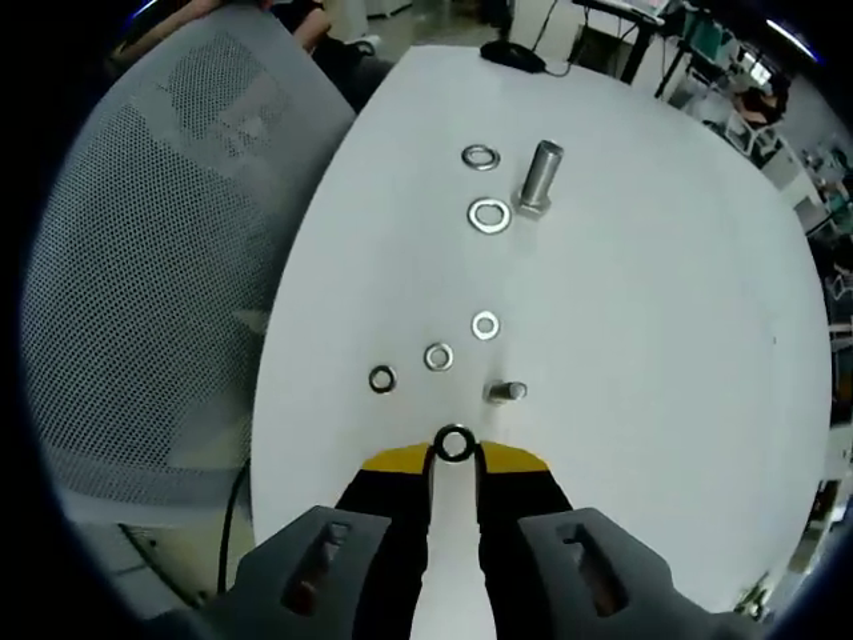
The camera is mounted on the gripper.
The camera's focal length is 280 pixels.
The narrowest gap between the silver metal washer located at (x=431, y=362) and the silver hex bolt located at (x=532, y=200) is 12 cm.
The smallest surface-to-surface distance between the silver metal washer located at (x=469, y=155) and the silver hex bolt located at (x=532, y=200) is 4 cm.
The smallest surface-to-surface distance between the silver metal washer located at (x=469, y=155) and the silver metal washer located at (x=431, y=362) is 16 cm.
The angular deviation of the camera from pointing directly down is 16°.
